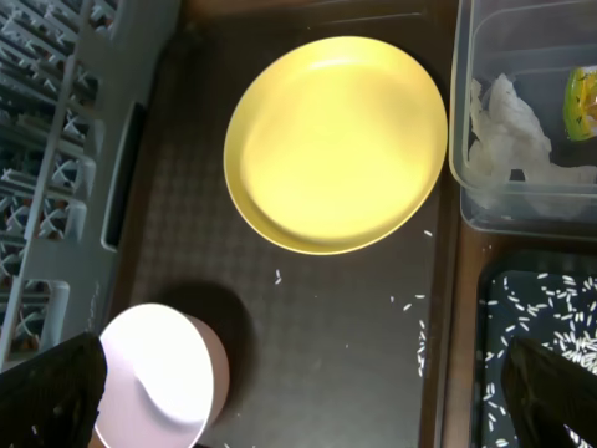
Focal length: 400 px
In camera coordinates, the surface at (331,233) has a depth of 327 millimetres.
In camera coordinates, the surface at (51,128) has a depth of 327 millimetres.
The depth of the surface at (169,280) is 372 millimetres.
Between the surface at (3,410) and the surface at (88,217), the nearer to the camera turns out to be the surface at (3,410).
